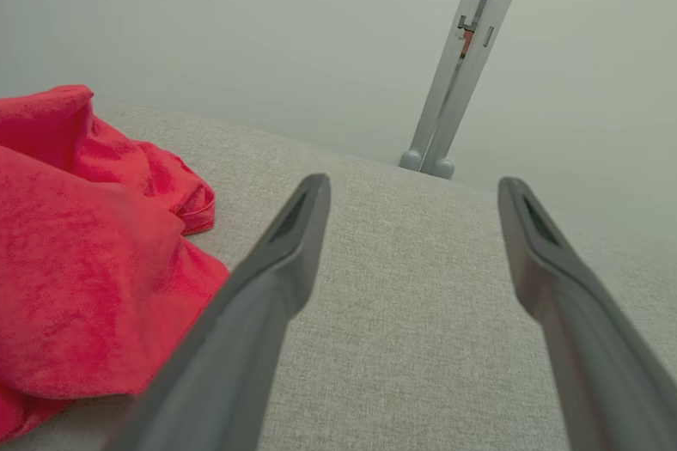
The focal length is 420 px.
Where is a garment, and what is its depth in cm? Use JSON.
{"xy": [14, 249], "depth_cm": 15.0}
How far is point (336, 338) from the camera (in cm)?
25.5
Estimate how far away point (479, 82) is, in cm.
76.1
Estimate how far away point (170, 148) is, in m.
0.378
